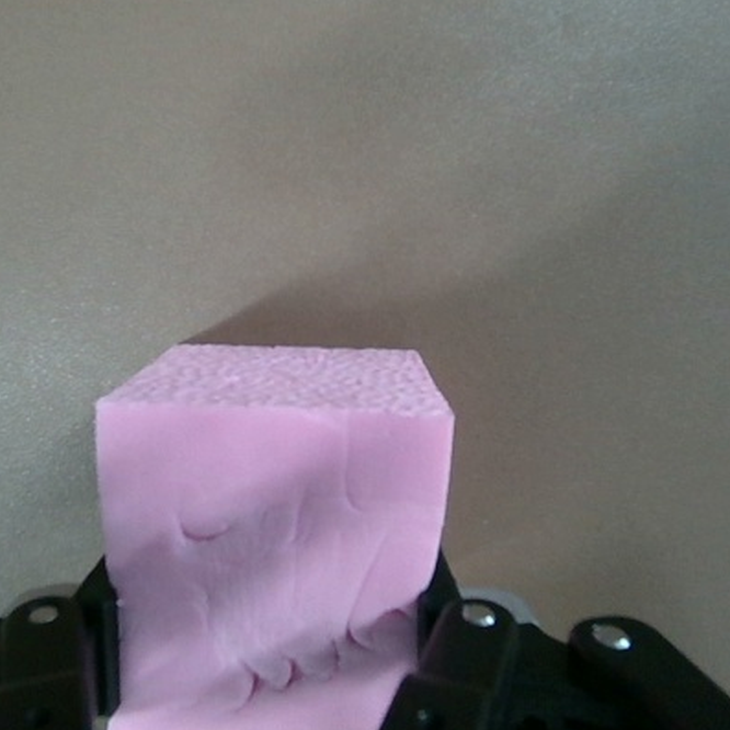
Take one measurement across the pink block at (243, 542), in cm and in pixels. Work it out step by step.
Physical size ≈ 5.7 cm
Edges: (105, 542), (438, 542)
Size in pixels = 438 - 105 = 333 px
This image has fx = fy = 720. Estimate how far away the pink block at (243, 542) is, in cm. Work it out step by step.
Distance from the camera = focal length × physical size / size in pixels = 720 × 5.7 / 333 = 12.3 cm
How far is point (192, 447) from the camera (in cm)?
11.8
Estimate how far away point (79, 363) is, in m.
0.179
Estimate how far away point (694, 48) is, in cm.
16.8
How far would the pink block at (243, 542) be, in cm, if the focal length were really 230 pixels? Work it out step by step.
Distance from the camera = focal length × physical size / size in pixels = 230 × 5.7 / 333 = 3.9 cm
